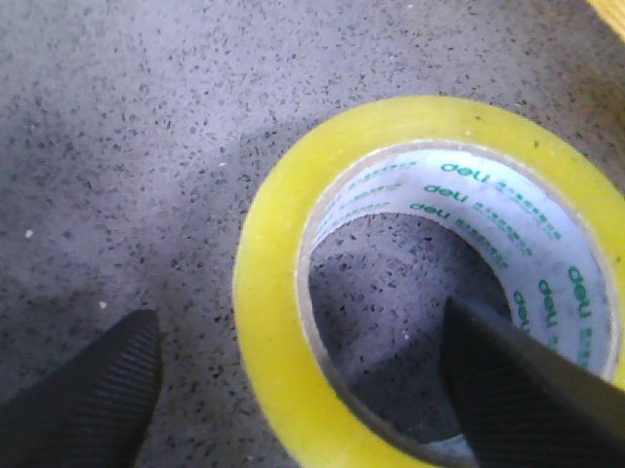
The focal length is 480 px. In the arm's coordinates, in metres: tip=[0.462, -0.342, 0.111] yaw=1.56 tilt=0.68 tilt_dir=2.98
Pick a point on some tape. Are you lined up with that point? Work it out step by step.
Tape: at (470, 166)
Going straight down, the gripper lands at: (311, 351)
Offset right in the picture ≈ 0.042 m
Offset up in the picture ≈ 0.050 m
Picture right, in the arm's axes = (cos(yaw), sin(yaw)) = (cos(1.56), sin(1.56)) = (0.011, 1.000)
Picture up, in the arm's axes = (-sin(yaw), cos(yaw)) = (-1.000, 0.011)
Move = offset right × picture right + offset up × picture up = 0.042 × (0.011, 1.000) + 0.050 × (-1.000, 0.011) = (-0.050, 0.043) m
Goal = tip + move = (0.462, -0.342) + (-0.050, 0.043) = (0.412, -0.299) m
Length of the move = √((-0.050)² + 0.043²) = 0.066 m
Lined up (within 0.02 m)? 0.066 ≥ 0.02, so no
